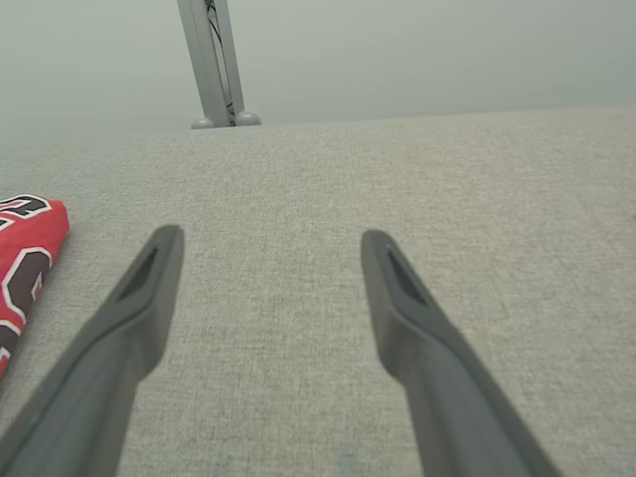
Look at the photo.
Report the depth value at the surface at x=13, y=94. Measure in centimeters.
Somewhere near 69.1 centimeters.
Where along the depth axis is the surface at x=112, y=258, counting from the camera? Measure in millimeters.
Estimated at 255 millimeters.
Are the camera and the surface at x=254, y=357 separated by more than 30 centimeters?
no
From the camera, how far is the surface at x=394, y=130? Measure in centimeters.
38.2 centimeters, roughly.
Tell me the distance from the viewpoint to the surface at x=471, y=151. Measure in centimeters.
That's 33.2 centimeters.
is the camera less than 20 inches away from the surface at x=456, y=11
no
